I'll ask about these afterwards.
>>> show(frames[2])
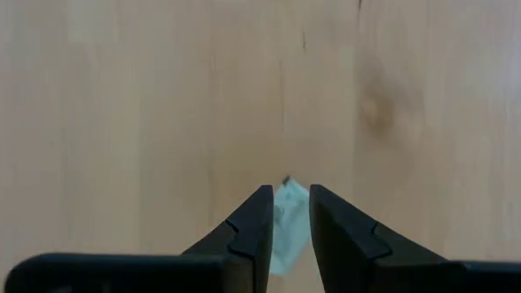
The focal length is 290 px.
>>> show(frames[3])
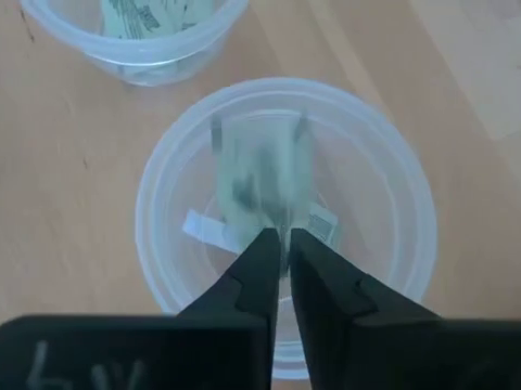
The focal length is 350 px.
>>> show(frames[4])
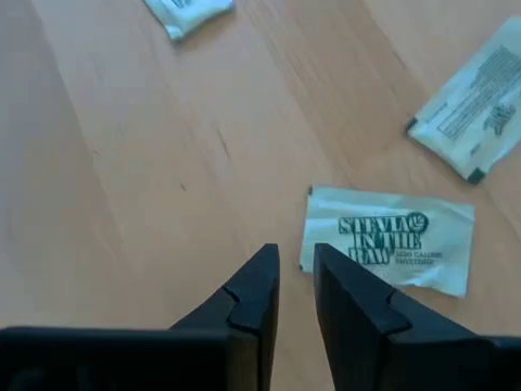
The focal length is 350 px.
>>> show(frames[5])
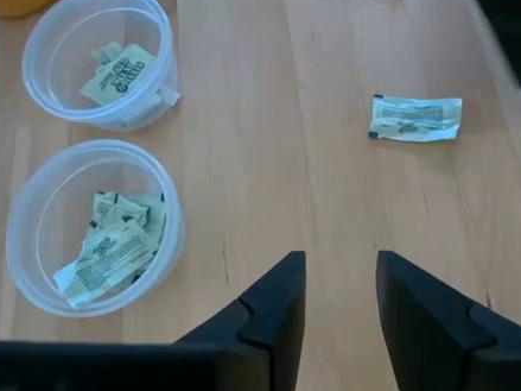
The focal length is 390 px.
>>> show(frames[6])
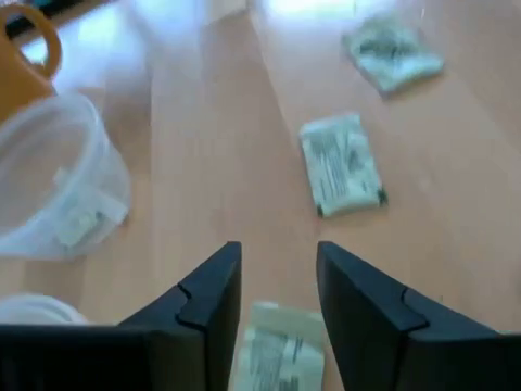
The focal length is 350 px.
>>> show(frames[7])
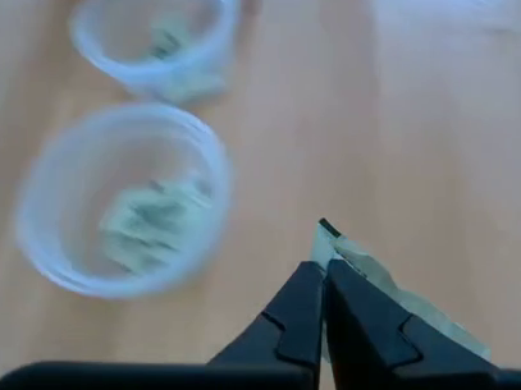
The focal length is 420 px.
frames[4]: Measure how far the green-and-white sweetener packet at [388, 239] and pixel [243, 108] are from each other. About 7.9 centimeters.
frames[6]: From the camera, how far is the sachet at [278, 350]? Around 14.5 centimeters.
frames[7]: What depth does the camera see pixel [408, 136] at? I'd say 26.3 centimeters.
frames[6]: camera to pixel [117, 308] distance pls Approximately 18.0 centimeters.
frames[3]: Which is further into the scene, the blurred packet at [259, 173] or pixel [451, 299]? Pixel [451, 299] is deeper.
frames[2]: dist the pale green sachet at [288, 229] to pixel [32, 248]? Straight line: 16.7 centimeters.
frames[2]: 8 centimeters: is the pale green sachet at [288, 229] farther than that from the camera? Yes.
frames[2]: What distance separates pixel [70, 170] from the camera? The depth is 18.5 centimeters.
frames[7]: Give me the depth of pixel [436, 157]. It's about 25.4 centimeters away.
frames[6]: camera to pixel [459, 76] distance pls I'd estimate 18.7 centimeters.
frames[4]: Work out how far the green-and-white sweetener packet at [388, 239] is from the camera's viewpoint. 13.2 centimeters or so.
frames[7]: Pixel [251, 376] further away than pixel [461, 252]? No.
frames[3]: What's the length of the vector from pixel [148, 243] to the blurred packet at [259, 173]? roughly 4.9 centimeters
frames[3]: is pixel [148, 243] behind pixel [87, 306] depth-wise No.
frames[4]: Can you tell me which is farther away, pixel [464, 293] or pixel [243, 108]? Pixel [243, 108], I'd say.
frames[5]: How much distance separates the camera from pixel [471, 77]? Roughly 27.0 centimeters.
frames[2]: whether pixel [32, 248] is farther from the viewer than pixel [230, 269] Yes.
